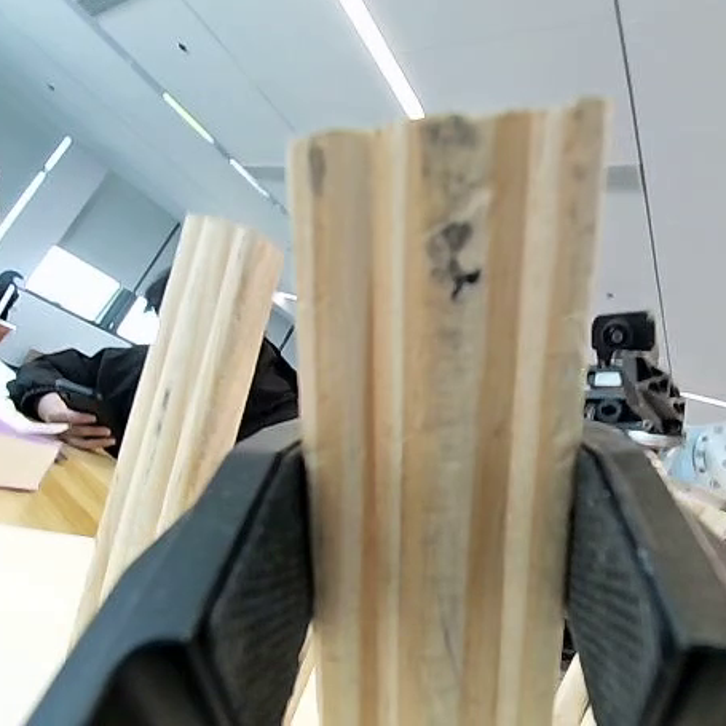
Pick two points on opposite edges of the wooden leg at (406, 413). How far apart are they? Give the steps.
Actual size: about 4.2 cm
Opposite edges: (303, 413), (580, 413)
Size in pixels = 580 - 303 = 277 px
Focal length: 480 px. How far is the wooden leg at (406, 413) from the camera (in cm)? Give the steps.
Depth = focal length * actual size / size in pixels = 480 * 4.2 / 277 = 7.3 cm
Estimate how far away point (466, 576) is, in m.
0.078
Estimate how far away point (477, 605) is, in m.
0.079
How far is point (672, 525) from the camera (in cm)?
6.1
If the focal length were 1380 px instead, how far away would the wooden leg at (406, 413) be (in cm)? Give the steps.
Depth = focal length * actual size / size in pixels = 1380 * 4.2 / 277 = 20.9 cm
